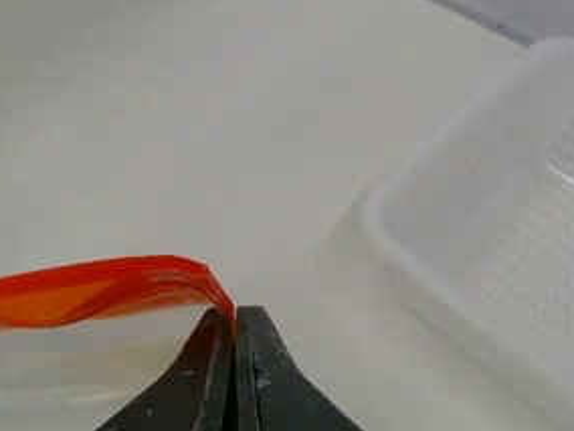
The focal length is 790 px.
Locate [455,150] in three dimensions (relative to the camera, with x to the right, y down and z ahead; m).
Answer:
(0.119, -0.046, 0.568)

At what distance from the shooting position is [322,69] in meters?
0.73

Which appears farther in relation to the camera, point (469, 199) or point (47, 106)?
point (47, 106)

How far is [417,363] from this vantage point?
560 millimetres

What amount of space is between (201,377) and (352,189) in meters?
0.55

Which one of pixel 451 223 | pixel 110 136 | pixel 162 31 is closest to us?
pixel 451 223

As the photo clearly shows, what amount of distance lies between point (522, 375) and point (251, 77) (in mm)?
358

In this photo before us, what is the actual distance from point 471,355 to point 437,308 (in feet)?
0.17

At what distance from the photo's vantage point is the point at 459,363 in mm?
562

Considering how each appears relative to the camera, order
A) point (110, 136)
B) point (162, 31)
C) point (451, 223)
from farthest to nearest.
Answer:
1. point (162, 31)
2. point (110, 136)
3. point (451, 223)

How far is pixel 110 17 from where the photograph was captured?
2.475ft

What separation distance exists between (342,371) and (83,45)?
392mm

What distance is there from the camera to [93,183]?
636 mm

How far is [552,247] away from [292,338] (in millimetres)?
219

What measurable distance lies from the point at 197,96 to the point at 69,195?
0.15 meters

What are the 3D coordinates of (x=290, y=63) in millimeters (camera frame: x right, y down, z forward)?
(2, -139, 731)

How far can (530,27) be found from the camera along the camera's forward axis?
0.77 metres

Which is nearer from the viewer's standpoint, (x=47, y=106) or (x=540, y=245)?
(x=540, y=245)

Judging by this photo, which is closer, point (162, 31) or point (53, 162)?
point (53, 162)

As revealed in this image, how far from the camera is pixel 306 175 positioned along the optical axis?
0.66 meters

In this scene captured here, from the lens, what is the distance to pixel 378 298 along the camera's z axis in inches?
23.20

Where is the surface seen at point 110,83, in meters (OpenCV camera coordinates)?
(-0.159, -0.118, 0.703)

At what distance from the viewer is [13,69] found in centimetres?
70.6
